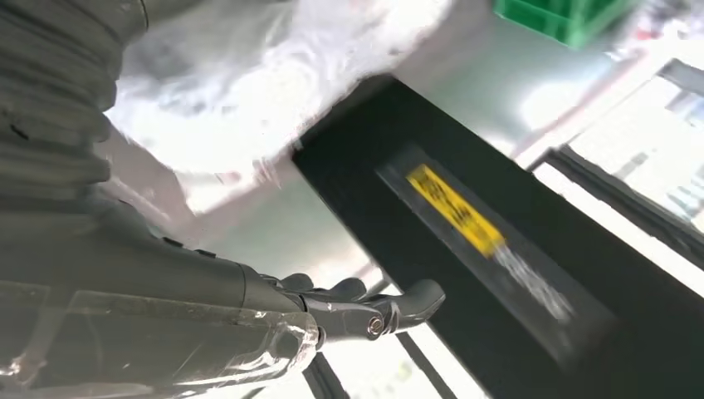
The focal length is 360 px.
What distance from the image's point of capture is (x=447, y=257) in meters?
0.27

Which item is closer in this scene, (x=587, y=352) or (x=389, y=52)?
(x=587, y=352)

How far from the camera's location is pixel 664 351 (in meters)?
0.20

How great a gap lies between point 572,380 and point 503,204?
4.87 inches

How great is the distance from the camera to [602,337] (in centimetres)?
21.4

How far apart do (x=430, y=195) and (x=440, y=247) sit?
0.154 ft

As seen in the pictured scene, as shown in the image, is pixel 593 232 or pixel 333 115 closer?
pixel 593 232

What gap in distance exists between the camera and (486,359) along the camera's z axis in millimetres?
226

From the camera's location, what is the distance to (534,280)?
0.793ft

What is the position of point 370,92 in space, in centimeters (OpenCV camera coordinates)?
(2.0, -11.7, 37.6)

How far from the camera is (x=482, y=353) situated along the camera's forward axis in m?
0.23

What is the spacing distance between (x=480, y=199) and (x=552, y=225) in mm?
54

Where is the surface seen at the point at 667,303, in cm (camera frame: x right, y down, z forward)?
(19.1, 6.1, 21.5)

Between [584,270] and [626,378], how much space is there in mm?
65

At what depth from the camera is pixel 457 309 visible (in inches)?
9.67

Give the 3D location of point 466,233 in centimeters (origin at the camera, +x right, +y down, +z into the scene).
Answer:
(8.7, 2.3, 27.2)

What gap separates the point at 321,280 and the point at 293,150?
1.144 feet

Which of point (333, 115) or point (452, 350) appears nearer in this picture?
point (452, 350)

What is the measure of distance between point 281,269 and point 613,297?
0.42 metres

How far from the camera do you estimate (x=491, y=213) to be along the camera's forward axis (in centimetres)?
27.4

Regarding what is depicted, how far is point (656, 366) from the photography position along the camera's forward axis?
20.1 cm
